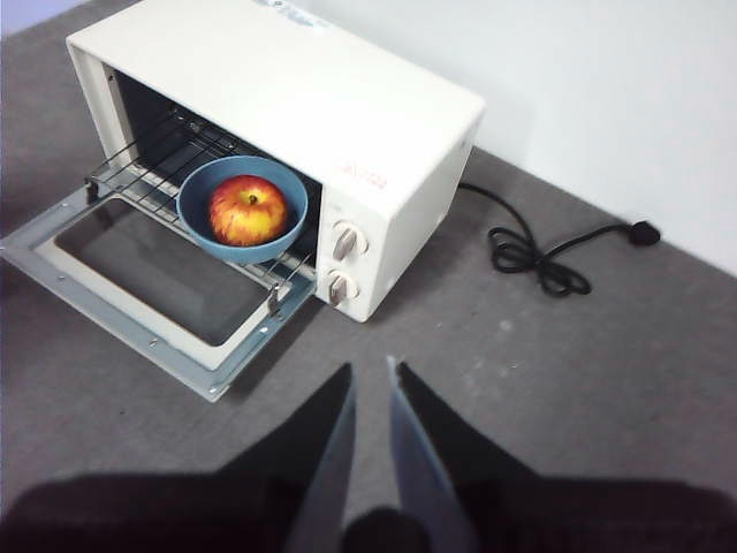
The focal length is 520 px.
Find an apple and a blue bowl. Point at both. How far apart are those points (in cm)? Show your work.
Apple: pixel (247, 204), depth ≈ 47.0 cm
Blue bowl: pixel (192, 201), depth ≈ 49.1 cm
Difference across the image ≈ 5.6 cm
Depth difference = 49.1 − 47.0 = 2.1 cm
Straight-line distance = √(difference across the image² + depth difference²) = √(5.6² + 2.1²) = 6.0 cm
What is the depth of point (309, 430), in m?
0.092
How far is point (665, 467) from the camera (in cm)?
54.5
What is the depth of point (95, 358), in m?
0.520
